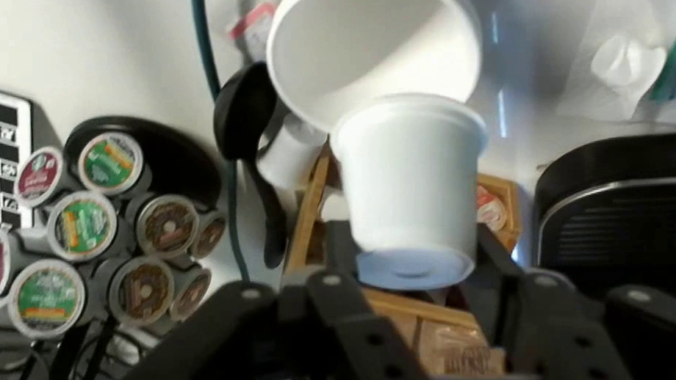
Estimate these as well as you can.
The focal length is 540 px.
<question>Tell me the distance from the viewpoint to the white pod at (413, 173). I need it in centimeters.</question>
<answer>That's 15.5 cm.</answer>
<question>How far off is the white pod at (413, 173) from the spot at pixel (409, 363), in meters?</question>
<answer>It comes to 0.072 m.</answer>
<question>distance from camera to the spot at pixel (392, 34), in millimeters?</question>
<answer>234 mm from the camera.</answer>
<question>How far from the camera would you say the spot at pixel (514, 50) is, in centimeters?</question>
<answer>I'd say 35.8 cm.</answer>
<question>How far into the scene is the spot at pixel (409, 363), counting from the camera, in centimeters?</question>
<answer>Around 9.2 cm.</answer>
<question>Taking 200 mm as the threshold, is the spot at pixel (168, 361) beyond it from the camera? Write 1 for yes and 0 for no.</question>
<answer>0</answer>
